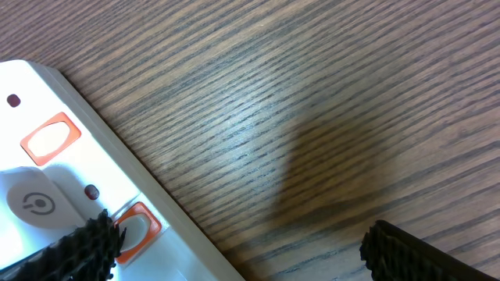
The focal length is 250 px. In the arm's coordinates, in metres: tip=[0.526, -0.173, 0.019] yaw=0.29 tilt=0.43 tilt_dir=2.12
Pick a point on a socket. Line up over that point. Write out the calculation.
Socket: at (49, 140)
Where the gripper would land: (254, 212)
Gap right in the picture ≈ -0.086 m
Gap up in the picture ≈ 0.034 m
Picture right, in the arm's axes = (cos(yaw), sin(yaw)) = (cos(0.29), sin(0.29)) = (0.958, 0.286)
Picture up, in the arm's axes = (-sin(yaw), cos(yaw)) = (-0.286, 0.958)
Move = gap right * picture right + gap up * picture up = -0.086 * (0.958, 0.286) + 0.034 * (-0.286, 0.958) = (-0.092, 0.008) m
Goal = tip + move = (0.526, -0.173) + (-0.092, 0.008) = (0.434, -0.165) m
Length of the move = sqrt((-0.092)^2 + 0.008^2) = 0.092 m
Lined up before moving (within 0.02 m)? 0.092 >= 0.02, so no
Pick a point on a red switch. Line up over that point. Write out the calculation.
Red switch: at (137, 226)
Where the gripper would land: (254, 212)
Gap right in the picture ≈ -0.045 m
Gap up in the picture ≈ -0.001 m
Picture right, in the arm's axes = (cos(yaw), sin(yaw)) = (cos(0.29), sin(0.29)) = (0.958, 0.286)
Picture up, in the arm's axes = (-sin(yaw), cos(yaw)) = (-0.286, 0.958)
Move = gap right * picture right + gap up * picture up = -0.045 * (0.958, 0.286) + (-0.001) * (-0.286, 0.958) = (-0.043, -0.014) m
Goal = tip + move = (0.526, -0.173) + (-0.043, -0.014) = (0.483, -0.187) m
Length of the move = sqrt((-0.043)^2 + (-0.014)^2) = 0.045 m
Lined up before moving (within 0.02 m)? 0.045 >= 0.02, so no
